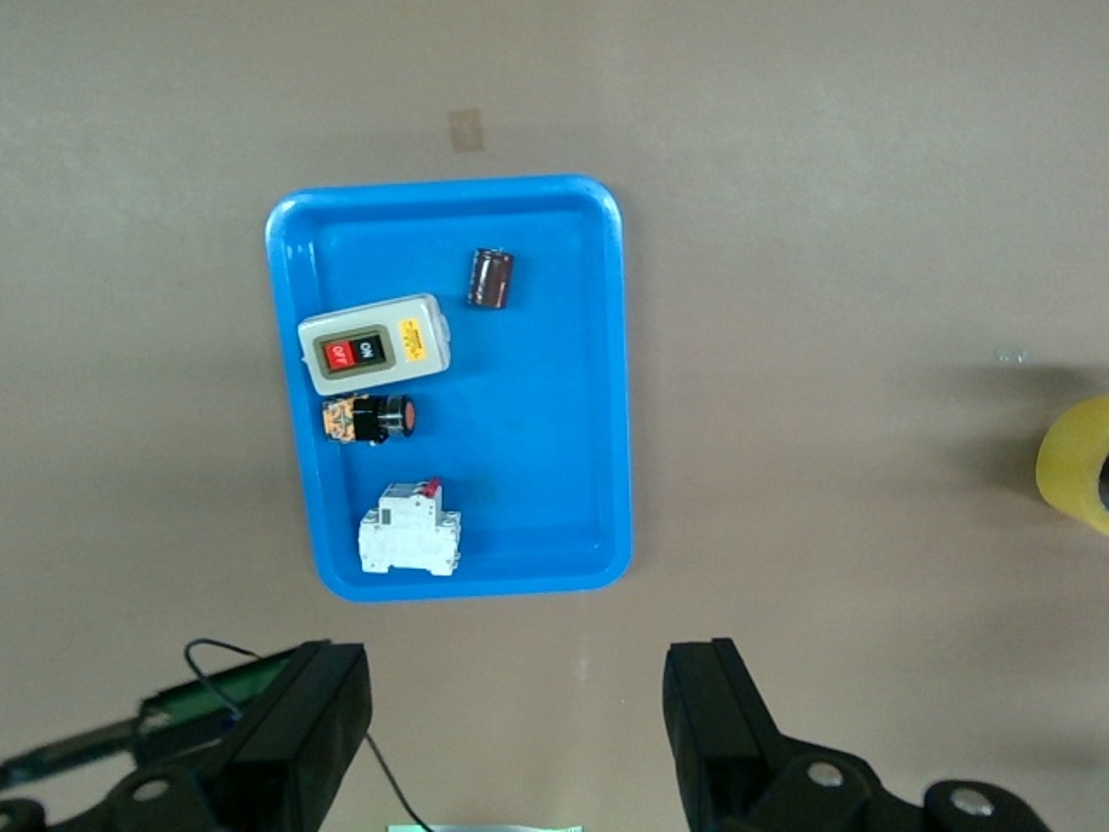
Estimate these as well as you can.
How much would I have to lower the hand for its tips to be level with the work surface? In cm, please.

39.9

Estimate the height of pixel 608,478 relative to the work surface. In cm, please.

1.9

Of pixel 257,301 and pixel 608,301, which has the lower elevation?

pixel 257,301

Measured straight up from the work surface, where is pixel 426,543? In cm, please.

3.7

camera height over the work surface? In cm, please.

54.3

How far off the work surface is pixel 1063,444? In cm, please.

1.8

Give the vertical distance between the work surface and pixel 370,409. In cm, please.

2.9

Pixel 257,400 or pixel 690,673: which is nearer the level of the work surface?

pixel 257,400

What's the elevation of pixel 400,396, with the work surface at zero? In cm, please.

1.8

